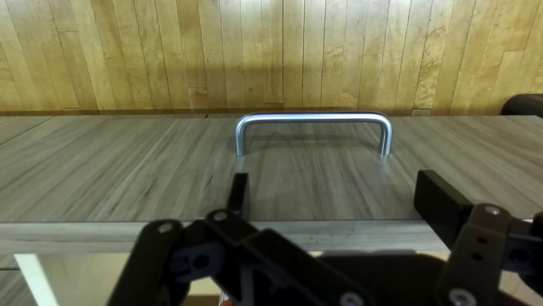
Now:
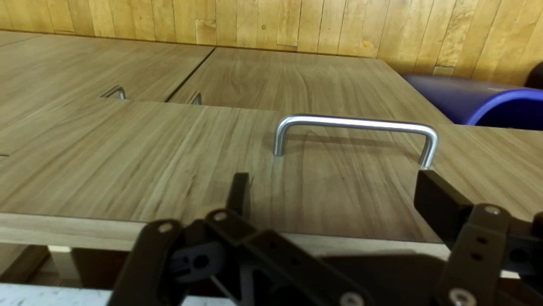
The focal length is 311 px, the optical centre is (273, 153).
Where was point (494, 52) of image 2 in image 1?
[465, 93]
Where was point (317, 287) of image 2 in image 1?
on the gripper
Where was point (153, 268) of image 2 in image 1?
on the gripper
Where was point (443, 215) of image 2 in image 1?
on the gripper
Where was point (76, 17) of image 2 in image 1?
[80, 95]
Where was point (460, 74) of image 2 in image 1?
[437, 114]
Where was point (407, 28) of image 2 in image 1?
[382, 79]
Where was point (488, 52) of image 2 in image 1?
[460, 93]
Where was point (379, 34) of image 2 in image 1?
[356, 86]
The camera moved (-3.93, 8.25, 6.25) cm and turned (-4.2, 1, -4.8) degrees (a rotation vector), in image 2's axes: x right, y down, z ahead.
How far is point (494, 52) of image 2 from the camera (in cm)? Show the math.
In image 1: (465, 93)
Lens distortion: small
Without the rotation = (465, 93) rotated by (4.2, -1, 4.8) degrees = (466, 86)
Parallax in y = 86 − 52 = 34 px
Pixels from centre = 86 − 153 = -67 px
Depth = (focal length × move down − pixels from centre × move ahead) ÷ parallax = (311 × 8.25 − (-67) × 6.25) ÷ 34 = (2565.75 − (-418.75)) ÷ 34 = 2984.5 ÷ 34 = 87.8 cm
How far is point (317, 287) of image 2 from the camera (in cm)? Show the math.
In image 1: it moves with the camera, so can't triangulate
Depth ≈ 7.4 cm
